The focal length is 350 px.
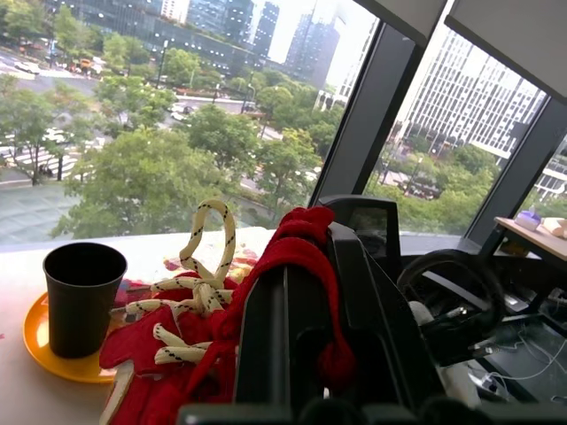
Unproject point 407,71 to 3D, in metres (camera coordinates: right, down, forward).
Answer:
(0.392, -0.459, 1.115)

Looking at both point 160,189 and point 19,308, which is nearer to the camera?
point 19,308

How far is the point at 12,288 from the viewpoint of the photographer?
0.502 meters

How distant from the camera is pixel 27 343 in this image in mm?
424

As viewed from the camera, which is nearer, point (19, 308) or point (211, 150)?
point (19, 308)

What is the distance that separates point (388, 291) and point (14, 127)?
0.877 m

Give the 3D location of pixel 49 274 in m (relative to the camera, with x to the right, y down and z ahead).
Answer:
(-0.265, 0.068, 0.392)

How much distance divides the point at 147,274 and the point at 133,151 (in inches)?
12.90

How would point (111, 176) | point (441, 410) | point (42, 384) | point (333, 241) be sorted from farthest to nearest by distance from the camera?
1. point (111, 176)
2. point (42, 384)
3. point (333, 241)
4. point (441, 410)

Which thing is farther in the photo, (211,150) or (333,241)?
(211,150)

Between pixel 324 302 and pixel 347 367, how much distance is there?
1.2 centimetres

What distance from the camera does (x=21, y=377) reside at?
39.1 cm

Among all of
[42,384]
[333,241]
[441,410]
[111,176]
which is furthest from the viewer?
[111,176]

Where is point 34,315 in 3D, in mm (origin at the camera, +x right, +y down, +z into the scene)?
(-330, 133, 457)

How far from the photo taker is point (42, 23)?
65.5cm

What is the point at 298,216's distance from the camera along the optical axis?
9.7cm

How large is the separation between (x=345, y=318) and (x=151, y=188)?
3.006 ft

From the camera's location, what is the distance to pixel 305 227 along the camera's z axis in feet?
0.273

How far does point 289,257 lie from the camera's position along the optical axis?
0.069 m

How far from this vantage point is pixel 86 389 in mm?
398

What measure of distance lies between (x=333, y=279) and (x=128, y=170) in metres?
0.897

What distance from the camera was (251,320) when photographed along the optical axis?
0.202 ft
